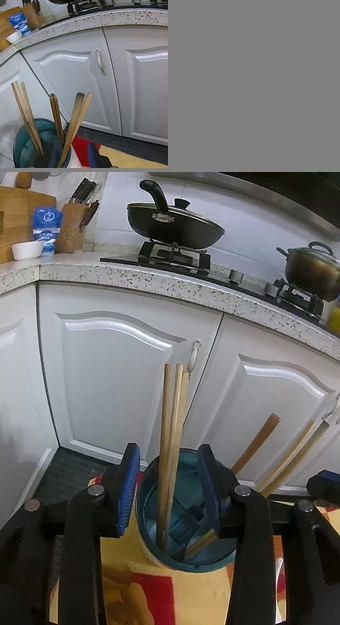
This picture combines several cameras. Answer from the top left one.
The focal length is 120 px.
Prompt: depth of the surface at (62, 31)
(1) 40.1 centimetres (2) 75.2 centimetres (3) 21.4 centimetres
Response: 1

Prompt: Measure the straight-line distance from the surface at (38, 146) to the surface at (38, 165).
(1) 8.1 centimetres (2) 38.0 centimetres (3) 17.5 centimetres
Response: 3

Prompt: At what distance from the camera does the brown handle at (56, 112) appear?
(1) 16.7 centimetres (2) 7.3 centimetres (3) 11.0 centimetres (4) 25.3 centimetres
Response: 1

